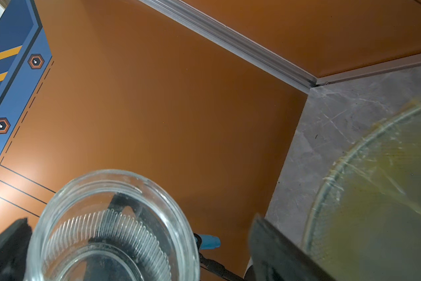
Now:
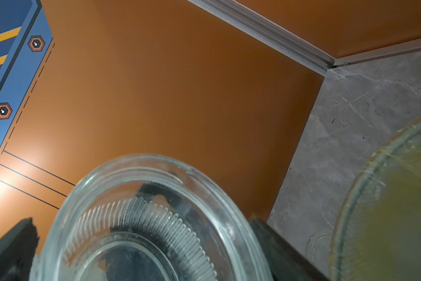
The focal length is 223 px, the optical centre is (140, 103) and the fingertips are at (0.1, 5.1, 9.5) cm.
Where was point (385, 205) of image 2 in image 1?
[345, 208]
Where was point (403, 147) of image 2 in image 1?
[356, 156]
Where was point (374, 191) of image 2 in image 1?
[335, 196]
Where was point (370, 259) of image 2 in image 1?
[335, 257]
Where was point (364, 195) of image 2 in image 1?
[327, 200]
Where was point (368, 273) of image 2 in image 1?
[334, 269]
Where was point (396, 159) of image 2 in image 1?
[352, 167]
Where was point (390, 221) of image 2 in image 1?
[350, 223]
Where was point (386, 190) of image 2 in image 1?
[345, 194]
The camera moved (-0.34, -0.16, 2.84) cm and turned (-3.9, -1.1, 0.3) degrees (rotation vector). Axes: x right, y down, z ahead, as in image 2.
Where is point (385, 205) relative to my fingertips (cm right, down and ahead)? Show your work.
Same point in image 1: (345, 208)
Lens distortion: small
Without the rotation = (345, 208) rotated by (3.9, 1.1, -0.3) degrees = (347, 191)
Shift in x = 347 - 385 = -38 px
Pixels from centre = 347 - 140 = 207 px
Depth = (focal length * move right - pixels from centre * move ahead) / shift = (223 * (-0.34) - 207 * 2.84) / (-38) = (-75.82 - 587.88) / (-38) = -663.7 / (-38) = 17.5 cm
Right of the camera: about 19.3 cm
Down from the camera: about 7.5 cm
Offset = (right, down, depth) - fingertips = (19.3, 7.5, 17.5) - (0.1, 5.1, 9.5) = (19.2, 2.4, 8.0) cm
Is that point where the fingertips would close? no
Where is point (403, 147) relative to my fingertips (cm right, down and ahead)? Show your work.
Same point in image 1: (356, 156)
Lens distortion: small
Without the rotation = (356, 156) rotated by (3.9, 1.1, -0.3) degrees = (362, 140)
Shift in x = 362 - 403 = -41 px
Pixels from centre = 362 - 140 = 222 px
Depth = (focal length * move right - pixels from centre * move ahead) / shift = (223 * (-0.34) - 222 * 2.84) / (-41) = (-75.82 - 630.48) / (-41) = -706.3 / (-41) = 17.2 cm
Right of the camera: about 20.3 cm
Down from the camera: about 3.2 cm
Offset = (right, down, depth) - fingertips = (20.3, 3.2, 17.2) - (0.1, 5.1, 9.5) = (20.2, -1.9, 7.7) cm
Is that point where the fingertips would close? no
